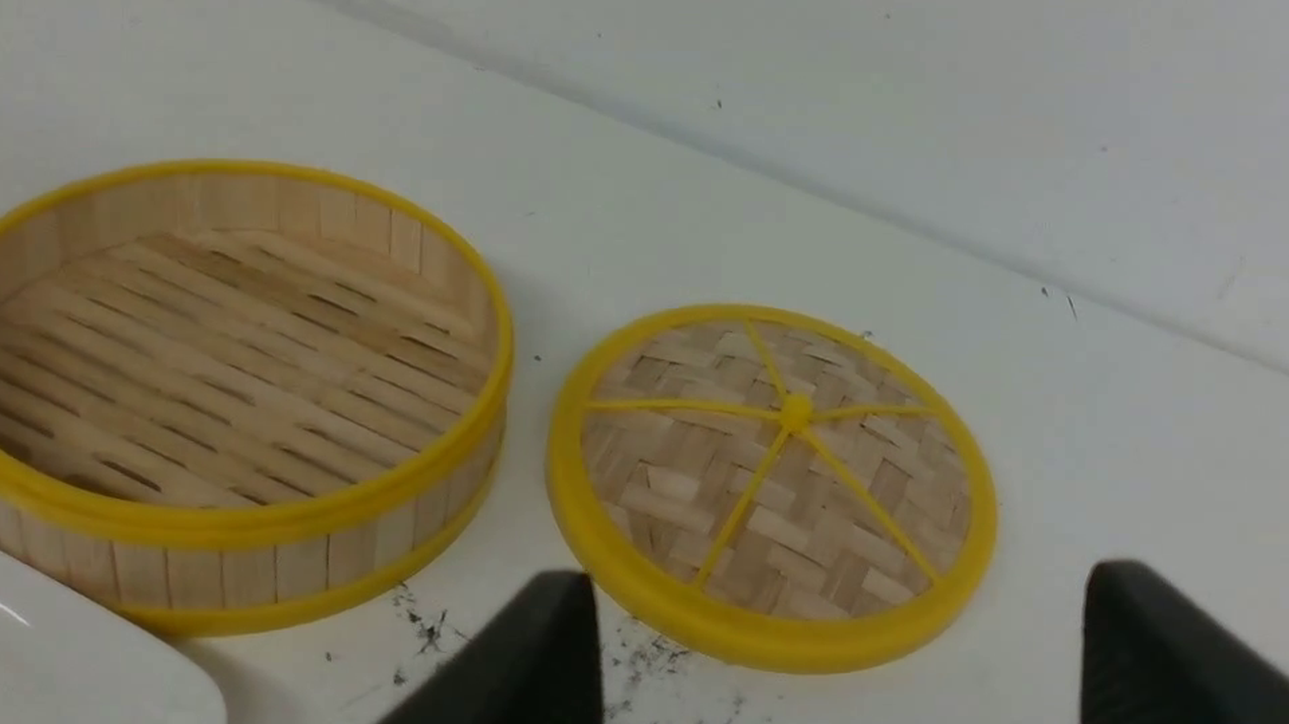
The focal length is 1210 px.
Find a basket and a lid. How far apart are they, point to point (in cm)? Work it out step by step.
Basket: at (212, 337), depth ≈ 53.5 cm
Lid: at (773, 498), depth ≈ 54.7 cm
Gap across the image ≈ 25.6 cm
Depth gap = 54.7 − 53.5 = 1.2 cm
Distance = √(gap across the image² + depth gap²) = √(25.6² + 1.2²) = 25.6 cm
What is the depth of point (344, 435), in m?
0.512
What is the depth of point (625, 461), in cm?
55.3
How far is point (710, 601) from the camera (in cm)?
50.8
